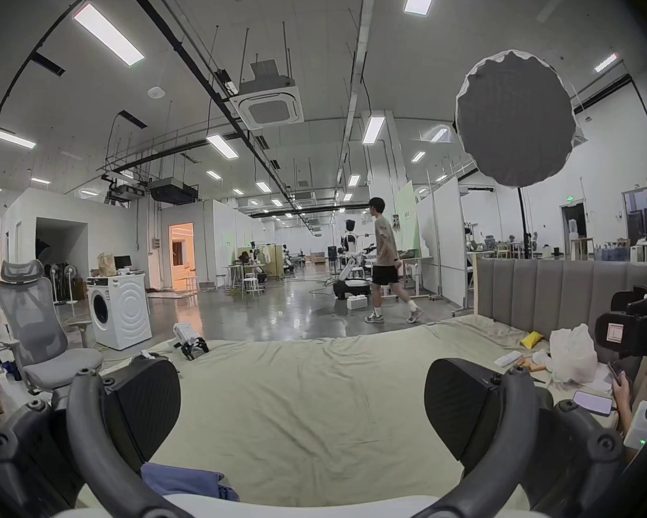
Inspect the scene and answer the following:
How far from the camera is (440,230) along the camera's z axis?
133.44 inches

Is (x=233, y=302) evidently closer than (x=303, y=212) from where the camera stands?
Yes

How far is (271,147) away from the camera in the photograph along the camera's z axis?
7416 mm

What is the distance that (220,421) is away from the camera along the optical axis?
1.729ft

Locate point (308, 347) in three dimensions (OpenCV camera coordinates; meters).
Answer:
(-0.070, 0.455, 1.130)

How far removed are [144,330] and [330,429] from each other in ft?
9.094

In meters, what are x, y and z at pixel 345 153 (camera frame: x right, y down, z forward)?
(0.757, -3.375, 6.864)

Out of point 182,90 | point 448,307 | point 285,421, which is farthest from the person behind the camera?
point 182,90

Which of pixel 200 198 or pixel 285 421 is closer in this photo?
pixel 285 421

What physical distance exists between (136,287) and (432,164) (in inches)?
371.19

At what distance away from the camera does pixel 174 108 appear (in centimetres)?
436.3

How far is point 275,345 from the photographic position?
115.9cm

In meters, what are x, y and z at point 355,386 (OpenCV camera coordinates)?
(0.120, 0.451, 0.735)

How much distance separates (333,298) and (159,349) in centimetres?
390.2

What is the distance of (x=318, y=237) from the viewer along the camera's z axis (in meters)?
7.653

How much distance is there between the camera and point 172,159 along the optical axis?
19.666 ft

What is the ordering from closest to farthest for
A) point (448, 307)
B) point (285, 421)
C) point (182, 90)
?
point (285, 421)
point (448, 307)
point (182, 90)

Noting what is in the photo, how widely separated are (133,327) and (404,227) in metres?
4.856

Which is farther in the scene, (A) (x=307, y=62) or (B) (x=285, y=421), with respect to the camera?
(A) (x=307, y=62)

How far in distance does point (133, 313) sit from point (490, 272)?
3.334 m

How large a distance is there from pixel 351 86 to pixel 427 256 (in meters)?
3.730

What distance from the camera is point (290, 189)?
8127mm

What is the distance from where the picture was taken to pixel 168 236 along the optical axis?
6.620 m
